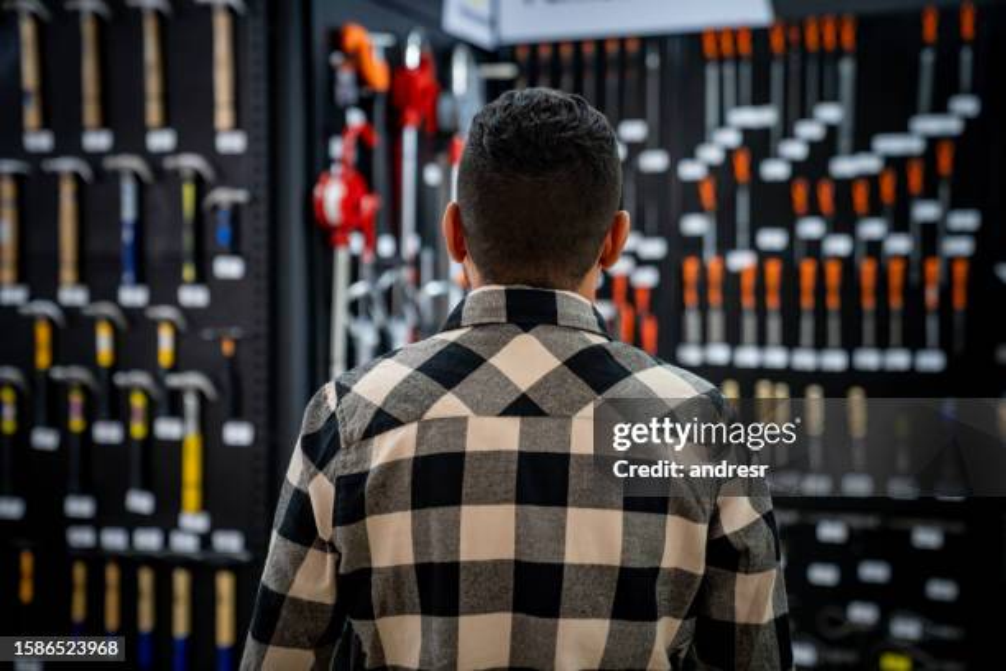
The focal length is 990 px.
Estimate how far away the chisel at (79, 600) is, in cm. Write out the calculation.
Endpoints: (80, 559), (78, 632)
True span ≈ 25.7 cm
Span in pixels = √((80 − 78)² + (632 − 559)²) = 73 px
Distance = focal length × true span / span in pixels = 990 × 25.7 / 73 = 348.5 cm
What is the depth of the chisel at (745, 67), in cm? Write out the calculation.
Endpoints: (744, 28), (746, 105)
True span ≈ 34.1 cm
Span in pixels = √((746 − 744)² + (105 − 28)²) = 77 px
Distance = focal length × true span / span in pixels = 990 × 34.1 / 77 = 438.4 cm
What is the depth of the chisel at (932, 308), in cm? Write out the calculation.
Endpoints: (932, 256), (932, 348)
True span ≈ 38.8 cm
Span in pixels = 348 − 256 = 92 px
Distance = focal length × true span / span in pixels = 990 × 38.8 / 92 = 417.5 cm
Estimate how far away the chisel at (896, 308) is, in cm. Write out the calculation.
Endpoints: (896, 256), (896, 347)
True span ≈ 38.8 cm
Span in pixels = 347 − 256 = 91 px
Distance = focal length × true span / span in pixels = 990 × 38.8 / 91 = 422.1 cm
